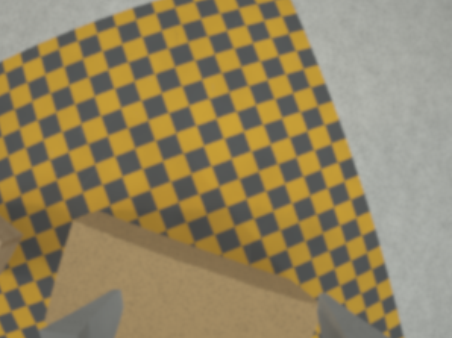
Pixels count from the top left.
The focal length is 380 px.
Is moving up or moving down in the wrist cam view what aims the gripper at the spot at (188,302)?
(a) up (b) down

b

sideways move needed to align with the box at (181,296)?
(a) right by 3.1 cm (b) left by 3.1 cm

b

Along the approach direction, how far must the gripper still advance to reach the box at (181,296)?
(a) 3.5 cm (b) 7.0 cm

b

